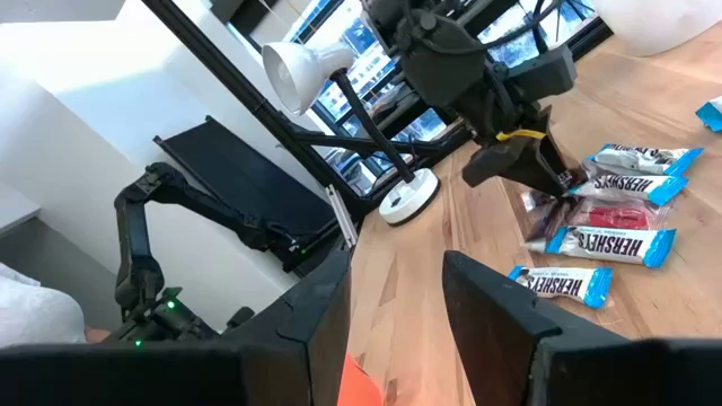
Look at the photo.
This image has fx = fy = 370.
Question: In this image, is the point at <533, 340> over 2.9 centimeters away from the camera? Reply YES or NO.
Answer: YES

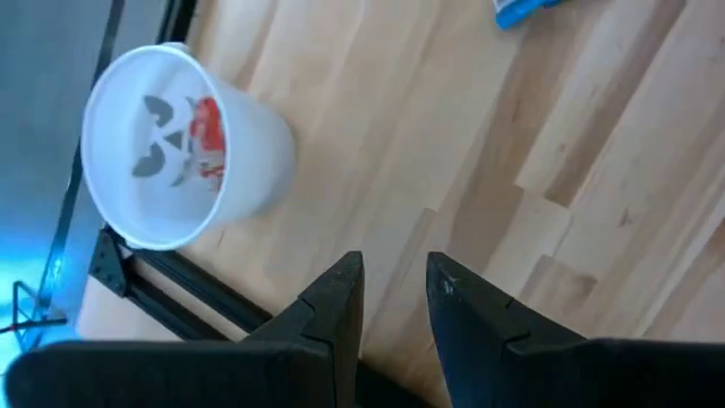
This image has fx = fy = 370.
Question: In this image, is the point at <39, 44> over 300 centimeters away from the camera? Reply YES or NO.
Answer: NO

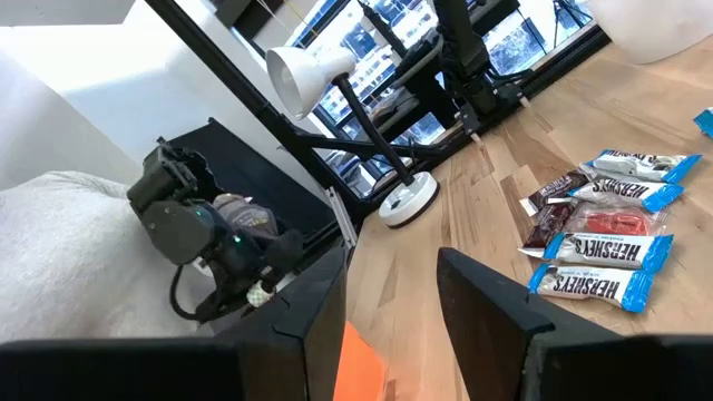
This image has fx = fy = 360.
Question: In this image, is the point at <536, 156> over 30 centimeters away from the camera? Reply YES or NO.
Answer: YES

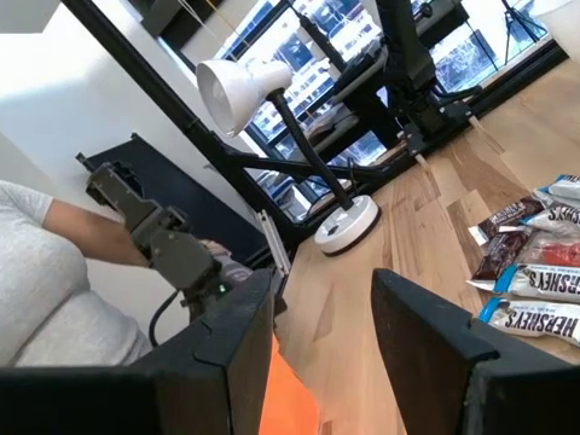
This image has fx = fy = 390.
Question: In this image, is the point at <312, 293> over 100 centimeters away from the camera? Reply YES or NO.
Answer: NO

